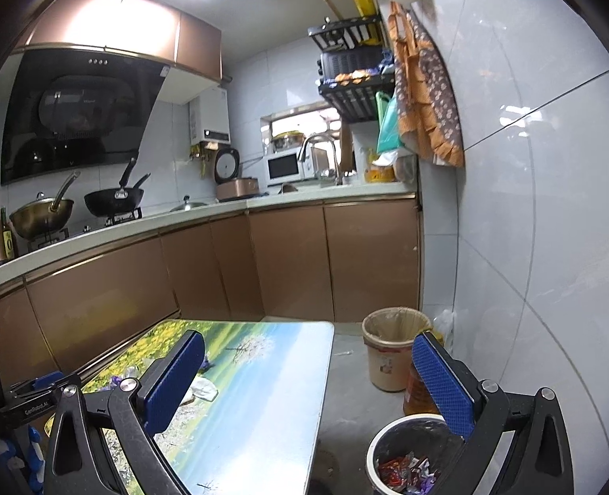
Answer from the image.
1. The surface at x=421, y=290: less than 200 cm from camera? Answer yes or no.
yes
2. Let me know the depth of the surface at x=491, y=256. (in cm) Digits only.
45.4
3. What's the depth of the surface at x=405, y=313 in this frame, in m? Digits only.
0.949
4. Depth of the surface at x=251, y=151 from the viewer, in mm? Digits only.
1872
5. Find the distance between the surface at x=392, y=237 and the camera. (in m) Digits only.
1.092
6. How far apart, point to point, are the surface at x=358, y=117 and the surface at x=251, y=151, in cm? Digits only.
90.3
